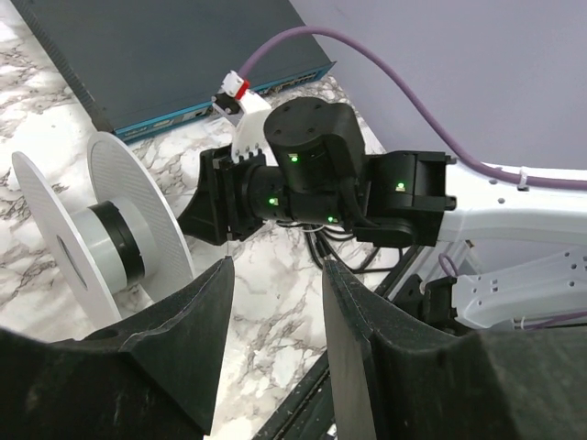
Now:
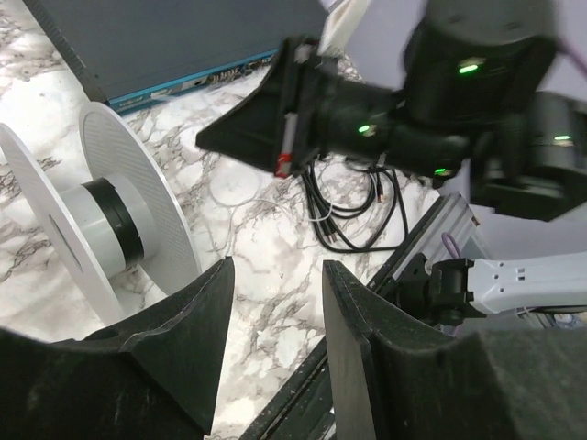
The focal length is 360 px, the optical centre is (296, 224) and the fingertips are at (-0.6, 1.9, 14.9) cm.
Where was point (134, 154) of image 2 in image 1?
[138, 178]
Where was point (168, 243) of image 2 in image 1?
[168, 261]
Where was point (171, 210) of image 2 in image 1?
[171, 229]
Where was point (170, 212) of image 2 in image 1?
[170, 231]
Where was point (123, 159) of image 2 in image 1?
[127, 184]
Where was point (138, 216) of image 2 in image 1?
[139, 236]
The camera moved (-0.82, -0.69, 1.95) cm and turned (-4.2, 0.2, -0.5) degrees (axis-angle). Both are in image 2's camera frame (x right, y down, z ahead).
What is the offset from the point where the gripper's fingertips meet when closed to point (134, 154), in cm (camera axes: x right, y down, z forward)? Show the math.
In image 1: (138, 178)
Lens distortion: small
Corrected for the turn = (138, 178) rotated by (4.2, -0.2, 0.5) degrees = (135, 149)
Shift in y = 149 − 154 = -5 px, too small to triangulate
Depth ≈ 26.5 cm
Right of the camera = (x − centre x) × depth / focal length = (134 − 296) × 26.5 / 360 = -11.9 cm
Down from the camera = (y − centre y) × depth / focal length = (154 − 224) × 26.5 / 360 = -5.2 cm
Offset = (right, down, depth) − fingertips = (-11.9, -5.2, 26.5) − (-0.6, 1.9, 14.9) = (-11.3, -7.1, 11.6) cm
Between the fingers? no
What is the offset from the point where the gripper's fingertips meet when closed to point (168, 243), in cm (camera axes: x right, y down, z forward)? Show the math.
In image 1: (168, 261)
Lens distortion: small, but the point shifts too little to triangulate reliably
Depth ≈ 29.7 cm
Right of the camera = (x − centre x) × depth / focal length = (168 − 296) × 29.7 / 360 = -10.6 cm
Down from the camera = (y − centre y) × depth / focal length = (243 − 224) × 29.7 / 360 = 1.6 cm
Offset = (right, down, depth) − fingertips = (-10.6, 1.6, 29.7) − (-0.6, 1.9, 14.9) = (-10.0, -0.3, 14.8) cm
Between the fingers? no
